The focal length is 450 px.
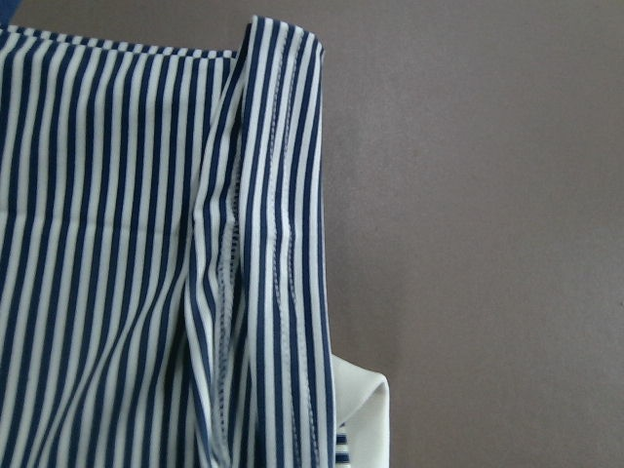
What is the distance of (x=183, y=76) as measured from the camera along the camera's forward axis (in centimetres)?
18.6

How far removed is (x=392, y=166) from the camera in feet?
0.722

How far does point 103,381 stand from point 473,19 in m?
0.255

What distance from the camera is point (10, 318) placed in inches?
6.34

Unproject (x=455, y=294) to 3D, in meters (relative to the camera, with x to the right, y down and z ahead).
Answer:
(0.068, 0.030, 0.215)

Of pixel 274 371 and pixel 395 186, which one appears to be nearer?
pixel 274 371

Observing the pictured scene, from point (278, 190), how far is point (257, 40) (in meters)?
0.060

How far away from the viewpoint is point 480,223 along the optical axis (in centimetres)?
22.7

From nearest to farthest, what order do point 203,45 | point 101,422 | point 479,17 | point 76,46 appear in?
point 101,422, point 76,46, point 203,45, point 479,17

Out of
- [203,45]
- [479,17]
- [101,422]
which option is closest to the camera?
[101,422]

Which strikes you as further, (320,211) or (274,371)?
(320,211)

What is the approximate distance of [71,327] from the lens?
6.57 inches

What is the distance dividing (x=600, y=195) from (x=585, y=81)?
70mm

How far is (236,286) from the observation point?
6.94 inches

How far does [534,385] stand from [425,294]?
0.070m

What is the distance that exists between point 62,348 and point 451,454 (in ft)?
0.547

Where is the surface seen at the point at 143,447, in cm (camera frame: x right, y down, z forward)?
(-6.1, 7.8, 16.3)

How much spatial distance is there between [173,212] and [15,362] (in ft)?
0.252

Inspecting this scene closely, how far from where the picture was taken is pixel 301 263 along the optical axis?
0.181 meters

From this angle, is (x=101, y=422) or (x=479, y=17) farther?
(x=479, y=17)

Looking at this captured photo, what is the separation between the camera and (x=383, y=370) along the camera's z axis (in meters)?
0.199

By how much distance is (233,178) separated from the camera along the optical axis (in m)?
0.179

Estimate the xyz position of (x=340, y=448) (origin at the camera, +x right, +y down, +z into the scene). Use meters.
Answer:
(0.011, 0.083, 0.172)
